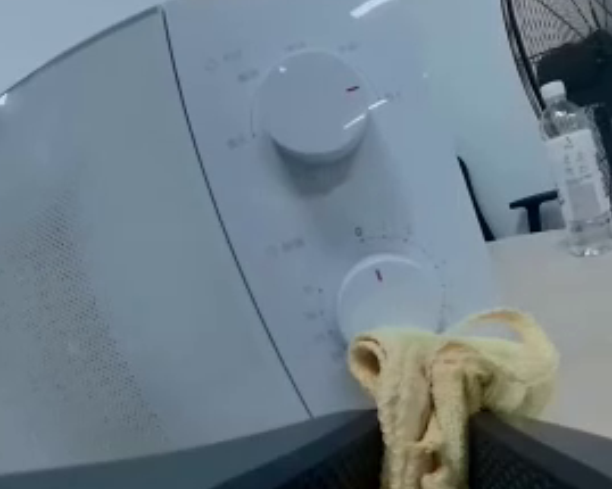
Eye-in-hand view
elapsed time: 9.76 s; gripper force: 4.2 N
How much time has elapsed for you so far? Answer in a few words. 9.76 s
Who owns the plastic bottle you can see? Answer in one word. Unknown
Hey, which is nearer the camera, the spot at (483,89) or the spot at (374,260)? spot at (374,260)
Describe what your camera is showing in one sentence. A gripper holds a yellow cloth in front of a white microwave with two round knobs, with a clear plastic bottle and part of a fan off to the right.
Please tell me the depth of the yellow cloth at (433,449) as seen from the camera. (in centimetres) Number only. 8.6
Would the spot at (551,267) be farther from the viewpoint than the spot at (178,208)? Yep
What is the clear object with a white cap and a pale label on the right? A plastic bottle
